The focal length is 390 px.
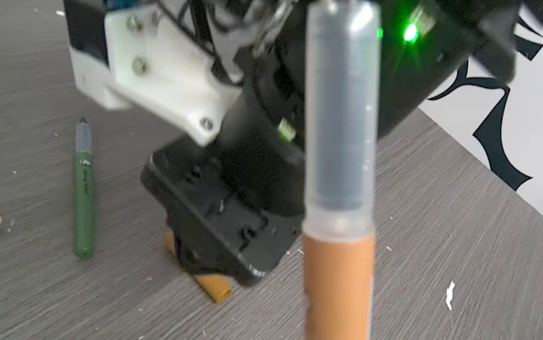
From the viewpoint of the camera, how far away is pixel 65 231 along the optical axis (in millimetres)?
274

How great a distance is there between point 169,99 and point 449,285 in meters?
0.31

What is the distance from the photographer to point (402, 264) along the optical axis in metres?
0.36

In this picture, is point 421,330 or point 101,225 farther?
point 421,330

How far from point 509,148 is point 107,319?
0.62m

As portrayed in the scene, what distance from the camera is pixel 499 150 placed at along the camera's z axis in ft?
2.01

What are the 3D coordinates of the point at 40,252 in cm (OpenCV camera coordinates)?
(-13.9, 4.9, 25.7)

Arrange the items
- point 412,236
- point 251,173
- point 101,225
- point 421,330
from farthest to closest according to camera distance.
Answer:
1. point 412,236
2. point 421,330
3. point 101,225
4. point 251,173

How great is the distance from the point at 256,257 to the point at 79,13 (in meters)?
0.13

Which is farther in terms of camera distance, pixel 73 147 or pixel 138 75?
pixel 73 147

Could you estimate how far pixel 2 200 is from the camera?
0.905 feet

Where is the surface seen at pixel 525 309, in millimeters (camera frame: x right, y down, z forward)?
(274, 139, 376)

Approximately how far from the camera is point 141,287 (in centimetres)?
26.1

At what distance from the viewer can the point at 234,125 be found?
0.547 feet

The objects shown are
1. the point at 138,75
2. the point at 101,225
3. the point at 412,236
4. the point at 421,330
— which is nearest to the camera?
the point at 138,75

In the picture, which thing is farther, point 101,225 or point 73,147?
point 73,147

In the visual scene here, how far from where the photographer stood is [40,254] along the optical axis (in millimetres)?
257

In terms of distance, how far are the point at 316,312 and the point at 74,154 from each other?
0.30 meters

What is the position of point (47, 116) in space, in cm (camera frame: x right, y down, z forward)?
(-17.1, -3.6, 34.0)

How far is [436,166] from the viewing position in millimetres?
513

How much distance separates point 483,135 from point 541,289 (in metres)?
0.29

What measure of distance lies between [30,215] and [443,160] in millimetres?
476

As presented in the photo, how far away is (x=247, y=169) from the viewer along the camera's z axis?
168 mm
